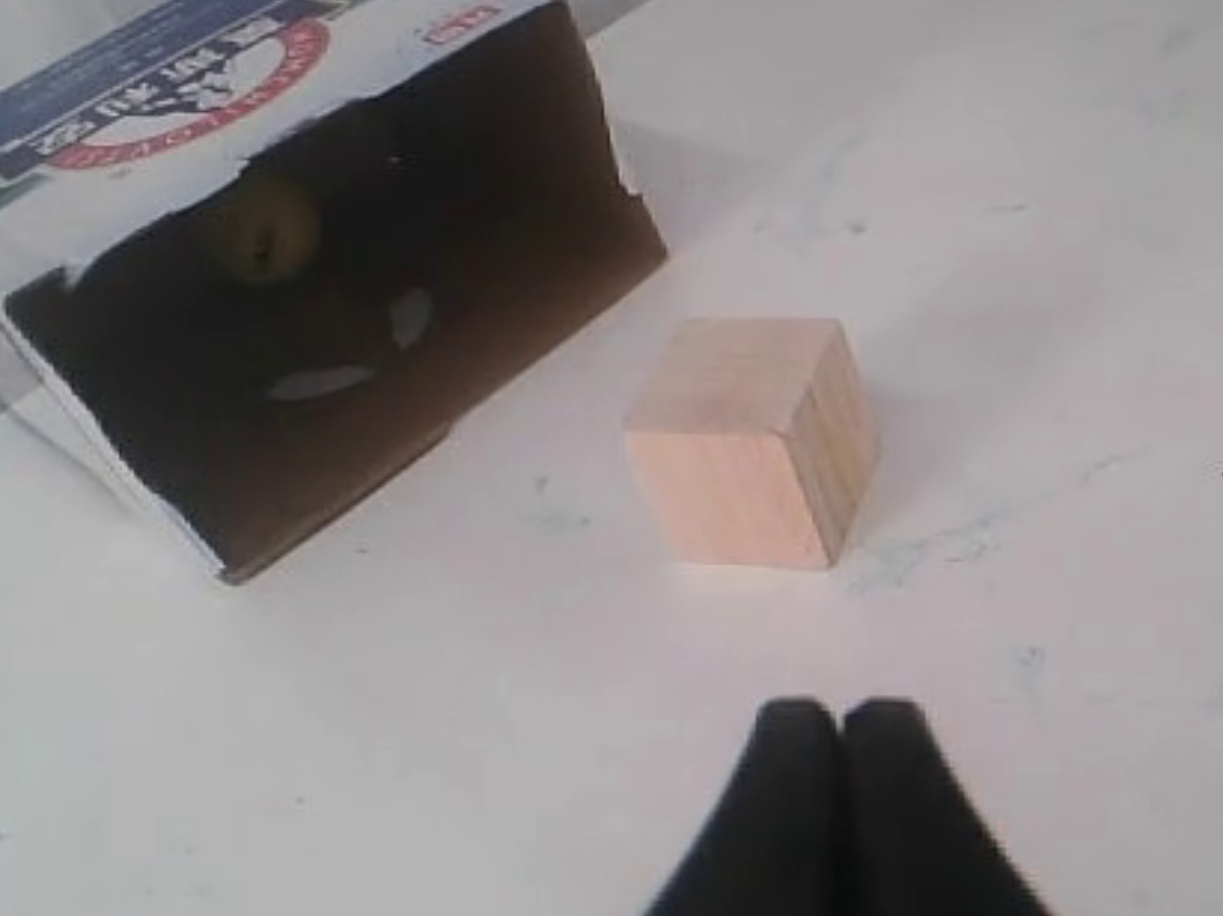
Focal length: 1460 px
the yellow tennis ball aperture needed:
43 mm
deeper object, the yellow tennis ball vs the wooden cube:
The yellow tennis ball
